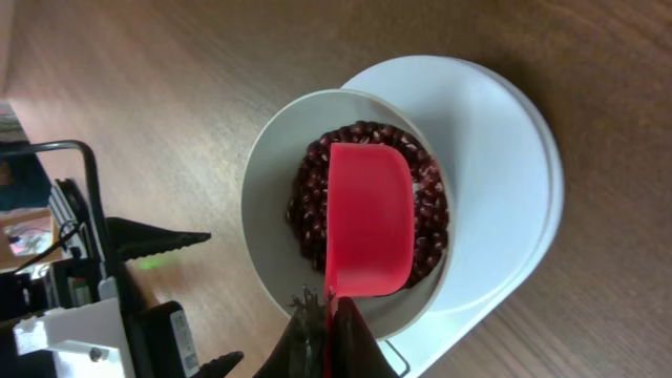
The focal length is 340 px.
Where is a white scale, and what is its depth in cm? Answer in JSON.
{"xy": [479, 121], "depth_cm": 16.4}
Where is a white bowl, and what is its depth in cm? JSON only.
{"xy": [278, 258], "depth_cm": 17.8}
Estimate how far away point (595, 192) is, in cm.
17.2
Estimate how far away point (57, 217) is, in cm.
53.6
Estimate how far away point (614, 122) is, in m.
0.166
